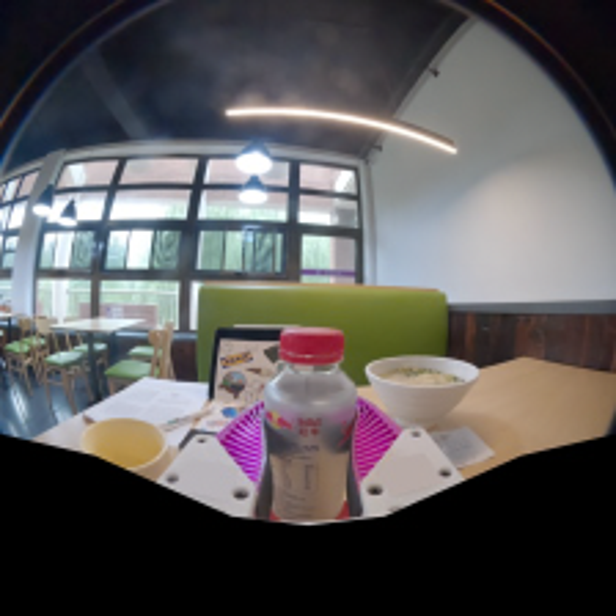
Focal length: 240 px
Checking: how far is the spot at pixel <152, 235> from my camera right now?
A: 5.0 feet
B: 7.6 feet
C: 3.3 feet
B: 7.6 feet

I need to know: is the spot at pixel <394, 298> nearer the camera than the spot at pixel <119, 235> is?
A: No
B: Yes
B: Yes

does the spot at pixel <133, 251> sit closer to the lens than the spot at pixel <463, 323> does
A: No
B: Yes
A: No

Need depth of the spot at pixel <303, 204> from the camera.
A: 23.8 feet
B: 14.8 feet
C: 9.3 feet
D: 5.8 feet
C: 9.3 feet

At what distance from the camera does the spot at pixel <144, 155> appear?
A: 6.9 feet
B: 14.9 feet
A: 6.9 feet

